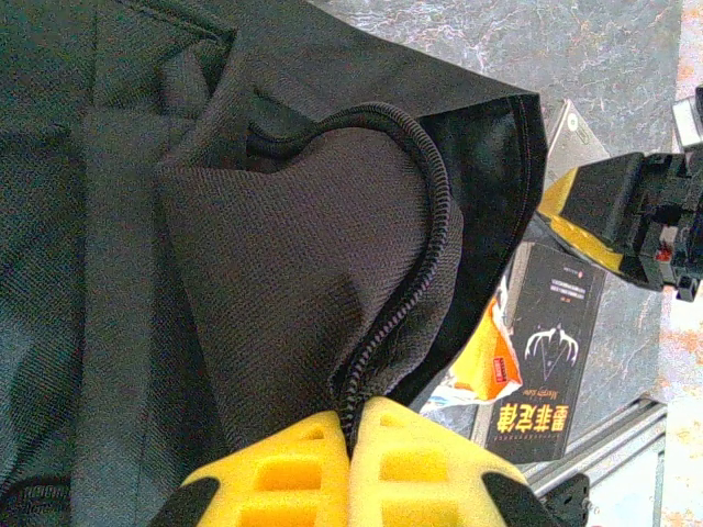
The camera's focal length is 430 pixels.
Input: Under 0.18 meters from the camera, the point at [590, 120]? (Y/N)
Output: N.
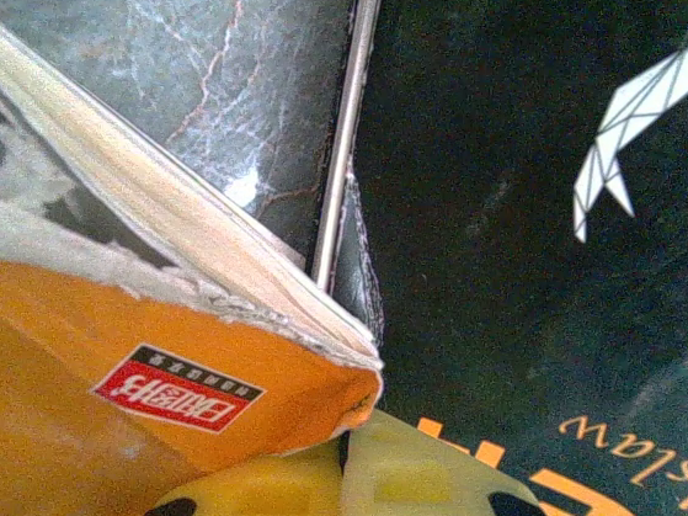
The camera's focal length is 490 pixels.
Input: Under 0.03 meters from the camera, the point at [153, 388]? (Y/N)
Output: N.
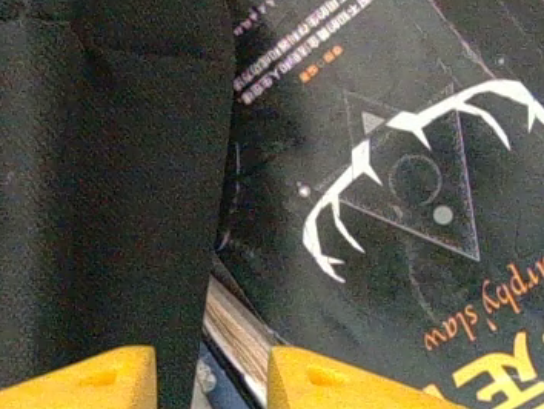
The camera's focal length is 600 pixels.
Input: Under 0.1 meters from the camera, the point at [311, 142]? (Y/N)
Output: N.
